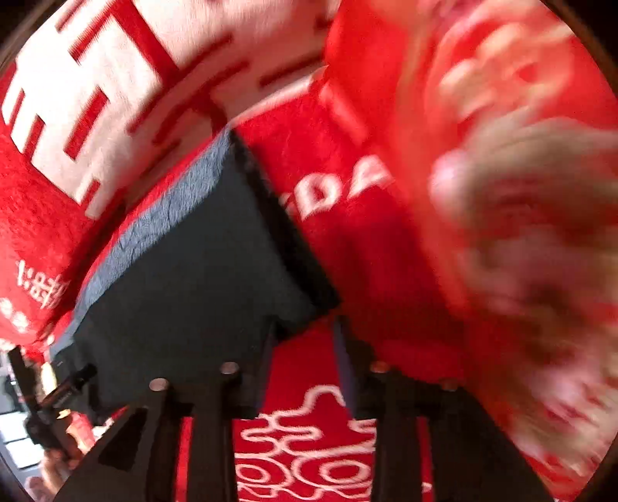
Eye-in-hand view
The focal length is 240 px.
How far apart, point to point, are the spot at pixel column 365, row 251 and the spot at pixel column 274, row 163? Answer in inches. It comes to 3.4 inches.
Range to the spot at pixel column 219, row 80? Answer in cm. 14.1 centimeters from the camera.
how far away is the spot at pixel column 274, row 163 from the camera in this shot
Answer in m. Roughly 0.153 meters from the viewpoint.
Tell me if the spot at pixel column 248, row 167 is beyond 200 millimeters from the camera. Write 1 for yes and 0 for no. 0
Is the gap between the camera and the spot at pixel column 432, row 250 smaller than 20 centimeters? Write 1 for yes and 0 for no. 1
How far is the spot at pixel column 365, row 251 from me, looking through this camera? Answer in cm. Estimated at 12.5 centimeters.
